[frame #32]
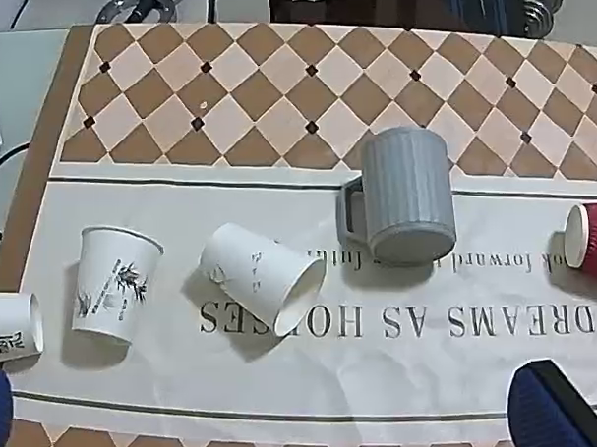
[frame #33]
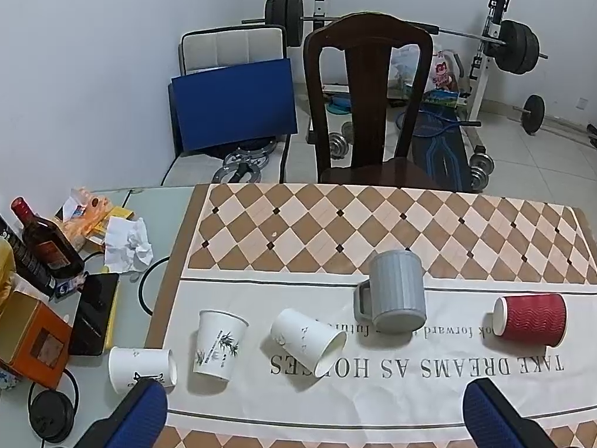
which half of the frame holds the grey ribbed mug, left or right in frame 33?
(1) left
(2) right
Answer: 2
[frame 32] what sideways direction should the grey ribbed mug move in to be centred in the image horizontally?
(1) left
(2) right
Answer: 1
